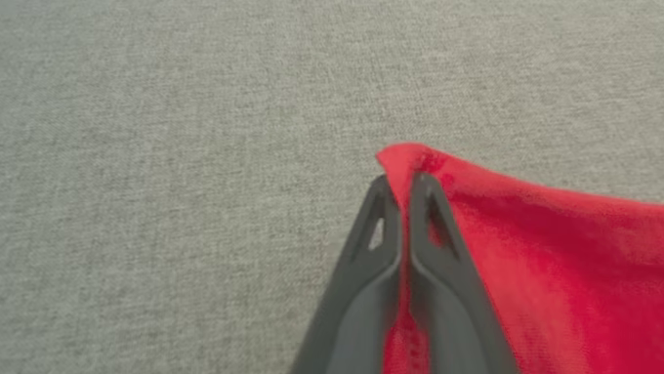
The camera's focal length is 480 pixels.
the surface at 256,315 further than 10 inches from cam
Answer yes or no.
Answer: no
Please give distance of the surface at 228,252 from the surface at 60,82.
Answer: approximately 4.2 inches
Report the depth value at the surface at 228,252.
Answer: approximately 5.4 inches
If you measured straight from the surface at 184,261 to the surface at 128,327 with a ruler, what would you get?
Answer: approximately 0.8 inches
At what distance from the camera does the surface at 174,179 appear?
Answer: approximately 6.1 inches
